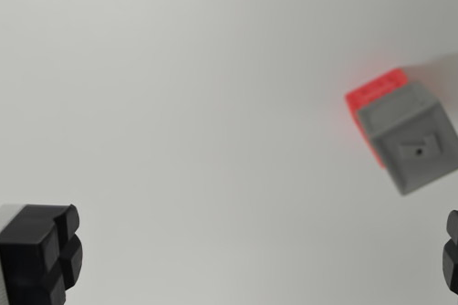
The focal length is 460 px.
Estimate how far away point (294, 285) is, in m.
0.50
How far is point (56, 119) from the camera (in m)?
0.44
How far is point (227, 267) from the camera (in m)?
0.49
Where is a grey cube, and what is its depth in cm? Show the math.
Position in the image: (407, 126)
Opposite edges: (389, 93), (435, 179)
Apparent span = sqrt((435 - 389)^2 + (179 - 93)^2) = 98 px
Real span: about 7.4 cm
Distance = focal length * real span / apparent span = 460 * 7.4 / 98 = 34.7 cm
